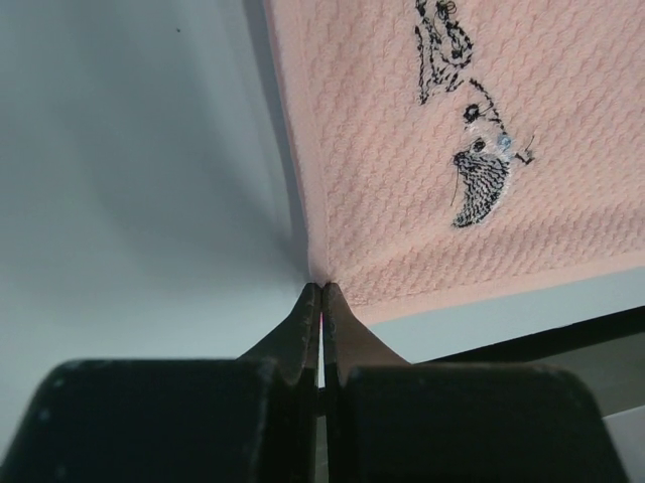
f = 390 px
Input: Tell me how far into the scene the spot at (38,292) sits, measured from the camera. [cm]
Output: 13.3 centimetres.
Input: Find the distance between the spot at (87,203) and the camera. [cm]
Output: 11.8 centimetres.
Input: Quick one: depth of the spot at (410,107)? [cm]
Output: 12.9 centimetres.
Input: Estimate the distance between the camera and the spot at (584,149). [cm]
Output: 15.2 centimetres.
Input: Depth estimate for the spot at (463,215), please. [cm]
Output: 15.8 centimetres.
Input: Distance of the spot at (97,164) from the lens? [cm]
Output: 11.2 centimetres.
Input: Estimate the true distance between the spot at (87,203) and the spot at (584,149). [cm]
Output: 17.8 centimetres.
